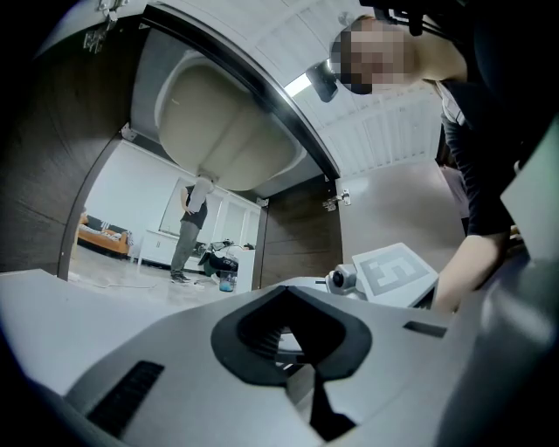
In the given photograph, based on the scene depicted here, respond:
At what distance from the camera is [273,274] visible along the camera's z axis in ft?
1.803

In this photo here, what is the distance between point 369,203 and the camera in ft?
1.188

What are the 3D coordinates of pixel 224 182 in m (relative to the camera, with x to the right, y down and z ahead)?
(-0.188, -0.131, 0.401)

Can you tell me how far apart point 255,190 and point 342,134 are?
260.3 cm

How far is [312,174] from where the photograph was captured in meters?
0.556

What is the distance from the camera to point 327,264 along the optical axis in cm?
41.2

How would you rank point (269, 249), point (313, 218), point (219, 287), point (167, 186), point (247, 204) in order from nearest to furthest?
point (313, 218) → point (269, 249) → point (219, 287) → point (167, 186) → point (247, 204)

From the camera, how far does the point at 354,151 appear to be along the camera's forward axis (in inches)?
101.75

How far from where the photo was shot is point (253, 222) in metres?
5.044

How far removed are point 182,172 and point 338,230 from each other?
14.830 feet

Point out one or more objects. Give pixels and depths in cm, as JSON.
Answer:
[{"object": "sink basin", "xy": [228, 131], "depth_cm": 26.5}, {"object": "person", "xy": [194, 228], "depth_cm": 168.5}]

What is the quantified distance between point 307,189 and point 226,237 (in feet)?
13.452

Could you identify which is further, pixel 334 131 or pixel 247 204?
pixel 247 204

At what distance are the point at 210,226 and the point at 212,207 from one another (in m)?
0.634

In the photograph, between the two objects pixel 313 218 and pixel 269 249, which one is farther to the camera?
pixel 269 249

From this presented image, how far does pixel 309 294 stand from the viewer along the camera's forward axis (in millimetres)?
89

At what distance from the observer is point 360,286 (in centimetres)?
10.9

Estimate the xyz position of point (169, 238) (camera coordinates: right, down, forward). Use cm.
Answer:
(-252.5, 35.5, 245.8)
